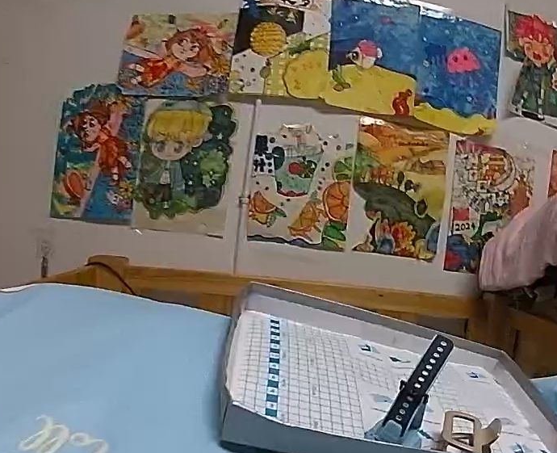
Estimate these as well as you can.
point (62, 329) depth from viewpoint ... 0.42 m.
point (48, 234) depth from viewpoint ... 1.30 m.
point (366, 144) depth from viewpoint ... 1.31 m.
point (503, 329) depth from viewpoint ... 1.21 m.
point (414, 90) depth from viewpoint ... 1.31 m.
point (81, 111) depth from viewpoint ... 1.30 m.
